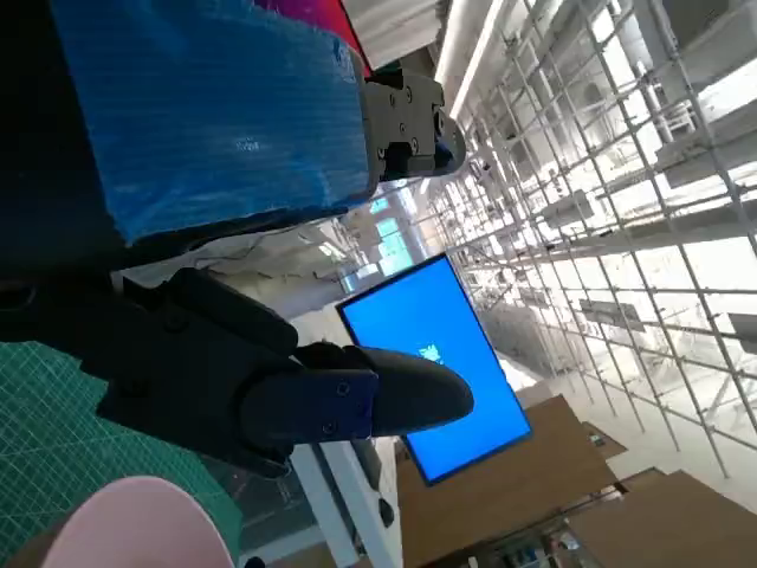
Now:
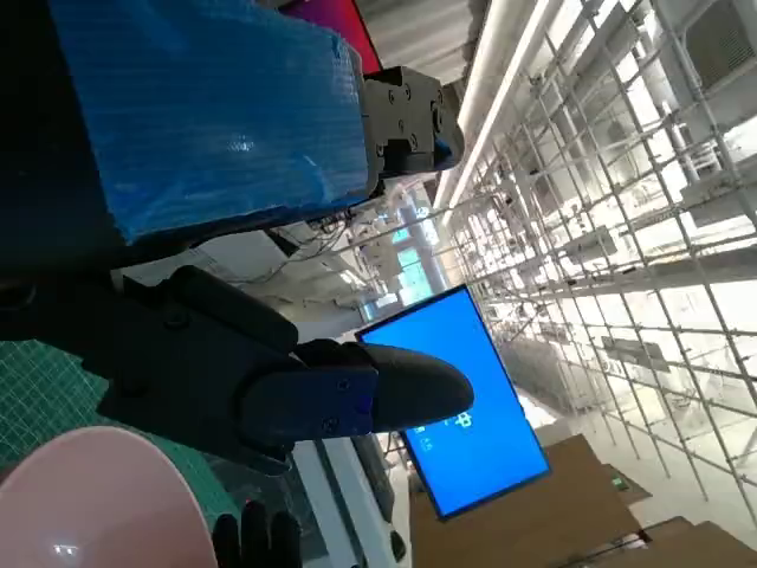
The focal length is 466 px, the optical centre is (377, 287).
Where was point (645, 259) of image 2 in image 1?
[621, 222]
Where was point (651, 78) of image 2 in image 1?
[626, 37]
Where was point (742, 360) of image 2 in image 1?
[713, 317]
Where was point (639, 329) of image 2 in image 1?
[615, 291]
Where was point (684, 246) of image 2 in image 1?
[658, 208]
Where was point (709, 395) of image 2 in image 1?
[681, 352]
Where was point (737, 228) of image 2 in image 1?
[710, 189]
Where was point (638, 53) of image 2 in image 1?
[613, 9]
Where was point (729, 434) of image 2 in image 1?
[699, 388]
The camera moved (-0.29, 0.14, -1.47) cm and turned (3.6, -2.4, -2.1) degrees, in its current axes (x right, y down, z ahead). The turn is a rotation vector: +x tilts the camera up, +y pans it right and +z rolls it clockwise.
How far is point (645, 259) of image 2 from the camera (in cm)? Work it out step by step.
Match in image 1: (621, 222)
Lens distortion: small
With the camera's turn undone = (621, 222) rotated by (-3.6, 2.4, 2.1) degrees = (647, 260)
Disparity in x = 647 - 645 = 2 px, too small to triangulate
Estimated depth ~ 340.0 cm
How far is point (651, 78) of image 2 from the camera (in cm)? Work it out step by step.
Match in image 1: (626, 37)
Lens distortion: small
With the camera's turn undone = (626, 37) rotated by (-3.6, 2.4, 2.1) degrees = (652, 78)
Disparity in x = 652 - 651 = 1 px, too small to triangulate
Estimated depth ~ 288.6 cm
